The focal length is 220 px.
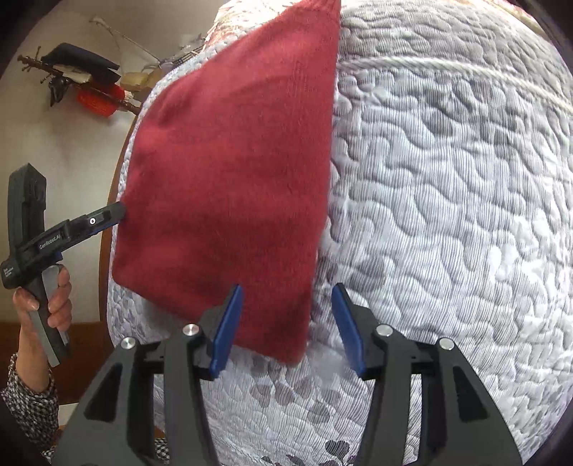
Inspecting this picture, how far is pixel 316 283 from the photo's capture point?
6.27 inches

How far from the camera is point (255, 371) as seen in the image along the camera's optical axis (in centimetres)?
16.7

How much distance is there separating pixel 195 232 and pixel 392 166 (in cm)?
15.1

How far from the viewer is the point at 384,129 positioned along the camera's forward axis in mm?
141

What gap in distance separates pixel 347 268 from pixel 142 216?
18.3cm

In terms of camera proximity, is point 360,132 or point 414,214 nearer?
point 414,214

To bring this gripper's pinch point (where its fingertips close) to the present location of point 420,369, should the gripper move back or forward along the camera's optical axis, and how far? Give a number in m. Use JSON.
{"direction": "back", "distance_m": 0.066}

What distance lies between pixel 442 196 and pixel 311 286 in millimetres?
107

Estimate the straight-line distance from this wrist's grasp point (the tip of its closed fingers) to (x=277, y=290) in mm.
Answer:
14

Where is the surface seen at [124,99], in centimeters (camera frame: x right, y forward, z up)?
(-137.2, 118.6, 113.9)

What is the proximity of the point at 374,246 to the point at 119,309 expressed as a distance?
0.360 metres

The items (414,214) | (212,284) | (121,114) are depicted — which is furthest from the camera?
(121,114)

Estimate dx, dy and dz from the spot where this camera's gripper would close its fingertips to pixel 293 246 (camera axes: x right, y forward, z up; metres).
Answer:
(0.003, 0.007, 0.030)

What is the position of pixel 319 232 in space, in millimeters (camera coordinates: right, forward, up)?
(21, 140, 2)

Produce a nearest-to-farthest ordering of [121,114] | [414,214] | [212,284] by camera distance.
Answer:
[414,214], [212,284], [121,114]

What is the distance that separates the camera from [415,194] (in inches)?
5.09

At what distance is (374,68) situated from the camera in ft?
0.439

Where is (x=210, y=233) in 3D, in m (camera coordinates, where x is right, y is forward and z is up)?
(-0.054, 0.148, 0.001)

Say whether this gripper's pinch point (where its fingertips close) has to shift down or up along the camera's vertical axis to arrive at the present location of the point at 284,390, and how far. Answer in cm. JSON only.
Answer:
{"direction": "down", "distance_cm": 9.3}

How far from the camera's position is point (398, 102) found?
5.16 inches

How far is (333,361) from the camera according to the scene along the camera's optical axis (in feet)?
0.459

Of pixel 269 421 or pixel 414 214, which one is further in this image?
pixel 269 421

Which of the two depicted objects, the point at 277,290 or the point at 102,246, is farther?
the point at 102,246

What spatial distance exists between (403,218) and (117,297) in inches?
15.28

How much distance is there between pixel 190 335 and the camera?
0.073 m

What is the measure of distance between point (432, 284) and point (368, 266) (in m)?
0.046

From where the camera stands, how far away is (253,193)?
0.444ft
